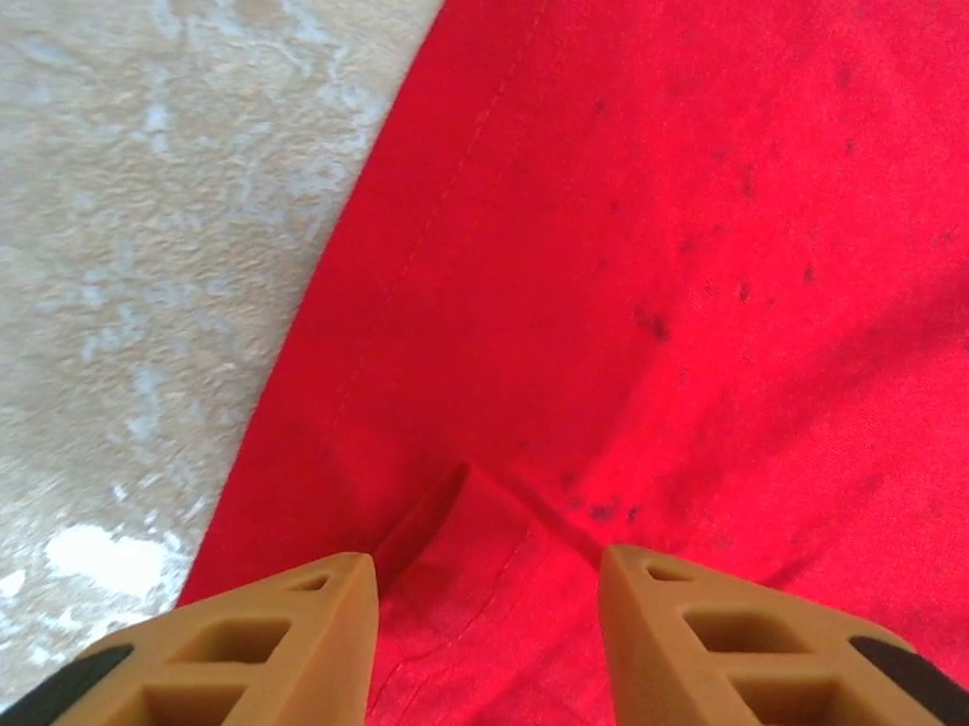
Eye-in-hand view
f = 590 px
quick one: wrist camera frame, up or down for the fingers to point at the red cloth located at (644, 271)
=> Up
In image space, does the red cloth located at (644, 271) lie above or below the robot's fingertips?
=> Above
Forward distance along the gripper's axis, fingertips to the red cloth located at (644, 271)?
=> 3.6 centimeters
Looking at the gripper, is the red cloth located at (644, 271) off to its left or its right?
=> Right
